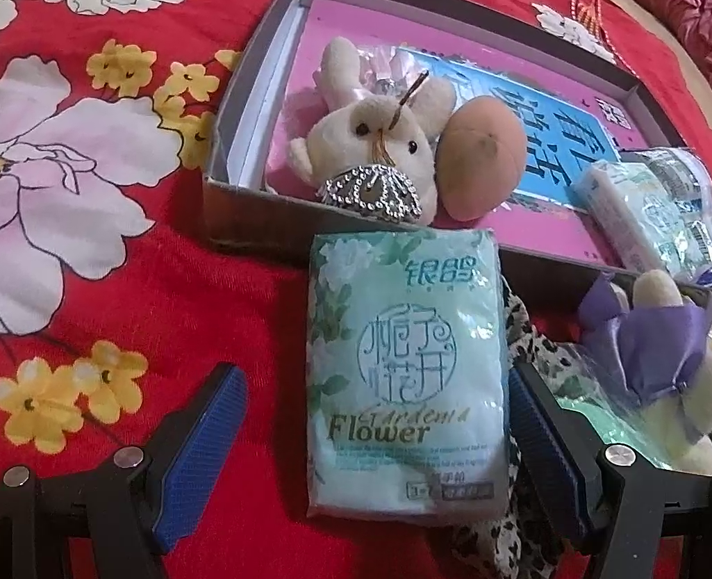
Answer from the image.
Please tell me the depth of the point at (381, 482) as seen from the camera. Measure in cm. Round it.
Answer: 10 centimeters.
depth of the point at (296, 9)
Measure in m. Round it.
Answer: 0.23 meters.
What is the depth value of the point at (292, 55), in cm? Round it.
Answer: 21 centimeters.
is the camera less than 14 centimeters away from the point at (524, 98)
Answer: No.
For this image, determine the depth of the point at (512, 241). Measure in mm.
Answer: 181 millimeters.
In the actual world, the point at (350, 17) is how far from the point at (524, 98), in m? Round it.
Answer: 0.13 meters.
